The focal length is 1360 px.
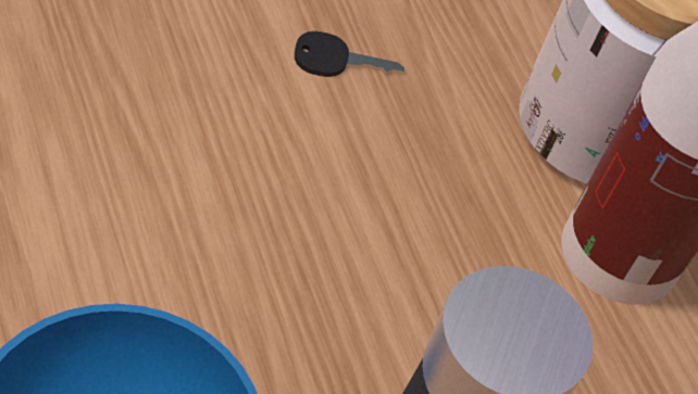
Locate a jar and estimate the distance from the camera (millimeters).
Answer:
(620, 34), 530 millimeters

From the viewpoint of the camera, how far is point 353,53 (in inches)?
24.27

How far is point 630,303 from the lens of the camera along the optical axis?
564 millimetres

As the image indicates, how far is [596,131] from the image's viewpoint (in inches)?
22.34

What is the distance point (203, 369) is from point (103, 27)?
0.19 m

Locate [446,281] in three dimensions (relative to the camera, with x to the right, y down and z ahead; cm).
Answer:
(4.0, 3.4, 55.3)

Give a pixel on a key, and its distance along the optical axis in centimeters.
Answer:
[335, 56], 61.2 centimeters

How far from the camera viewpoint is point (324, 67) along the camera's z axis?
60.7 cm

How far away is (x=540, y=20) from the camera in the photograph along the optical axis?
658 mm

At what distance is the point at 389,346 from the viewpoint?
0.53m

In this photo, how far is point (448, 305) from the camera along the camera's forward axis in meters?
0.26

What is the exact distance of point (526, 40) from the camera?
64.7 cm

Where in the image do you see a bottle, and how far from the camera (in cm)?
(692, 137), 48.4 cm

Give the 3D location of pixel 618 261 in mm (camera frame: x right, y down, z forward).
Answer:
(108, 26, 545)

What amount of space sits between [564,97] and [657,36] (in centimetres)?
5.6
